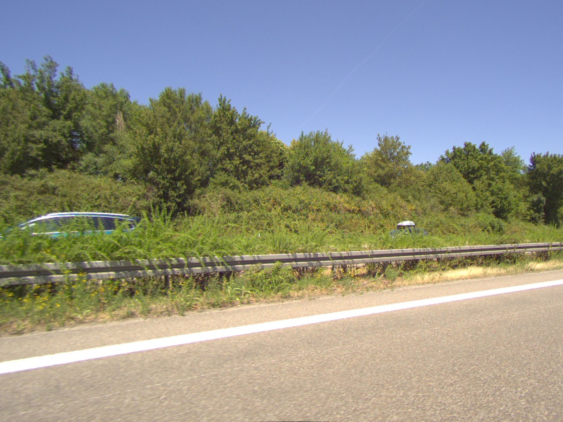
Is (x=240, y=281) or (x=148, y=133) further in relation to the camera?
(x=148, y=133)

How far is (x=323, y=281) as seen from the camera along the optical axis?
24.1 ft

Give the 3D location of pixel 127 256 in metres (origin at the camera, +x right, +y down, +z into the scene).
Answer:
(-2.62, 0.75, 6.03)

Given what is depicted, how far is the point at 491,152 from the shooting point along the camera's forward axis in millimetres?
56191

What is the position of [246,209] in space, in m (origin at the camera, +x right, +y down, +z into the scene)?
(-3.19, -0.13, 32.43)

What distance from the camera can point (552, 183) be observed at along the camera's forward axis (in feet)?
175

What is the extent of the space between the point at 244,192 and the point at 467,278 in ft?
88.1

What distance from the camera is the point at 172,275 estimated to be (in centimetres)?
680

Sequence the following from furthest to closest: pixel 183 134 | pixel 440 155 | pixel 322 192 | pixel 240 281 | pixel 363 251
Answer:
pixel 440 155 → pixel 322 192 → pixel 183 134 → pixel 363 251 → pixel 240 281

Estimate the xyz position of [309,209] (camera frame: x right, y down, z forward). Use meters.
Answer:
(2.85, -0.12, 35.28)

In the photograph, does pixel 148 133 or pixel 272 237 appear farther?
pixel 148 133

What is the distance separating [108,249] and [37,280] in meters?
1.05

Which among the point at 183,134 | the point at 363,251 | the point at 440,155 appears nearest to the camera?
the point at 363,251

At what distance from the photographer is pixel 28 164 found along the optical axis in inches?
1024

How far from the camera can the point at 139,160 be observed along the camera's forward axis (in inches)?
1109

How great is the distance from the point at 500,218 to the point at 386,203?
69.3ft

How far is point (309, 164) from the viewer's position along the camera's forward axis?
1539 inches

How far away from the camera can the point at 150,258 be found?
6220mm

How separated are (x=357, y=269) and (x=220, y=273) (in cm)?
352

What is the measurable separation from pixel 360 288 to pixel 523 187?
63.1 m

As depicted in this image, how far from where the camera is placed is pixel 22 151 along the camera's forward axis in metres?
26.3

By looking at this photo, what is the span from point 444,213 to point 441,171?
9.21 meters

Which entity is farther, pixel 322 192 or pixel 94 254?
pixel 322 192
